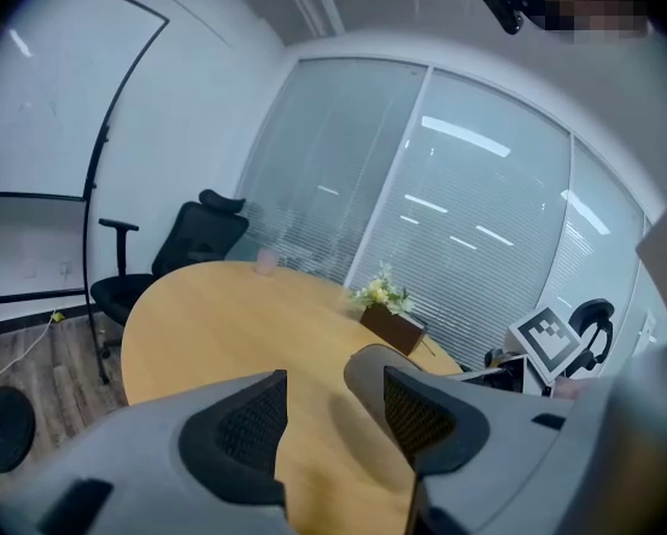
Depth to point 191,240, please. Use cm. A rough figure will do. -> roughly 97 centimetres
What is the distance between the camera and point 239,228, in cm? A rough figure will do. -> roughly 109 centimetres
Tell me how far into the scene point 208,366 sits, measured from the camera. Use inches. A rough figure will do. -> roughly 8 inches
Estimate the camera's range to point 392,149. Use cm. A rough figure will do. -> roughly 95 centimetres
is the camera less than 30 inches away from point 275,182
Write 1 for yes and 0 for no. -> 0
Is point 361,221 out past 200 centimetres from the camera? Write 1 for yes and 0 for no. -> 0
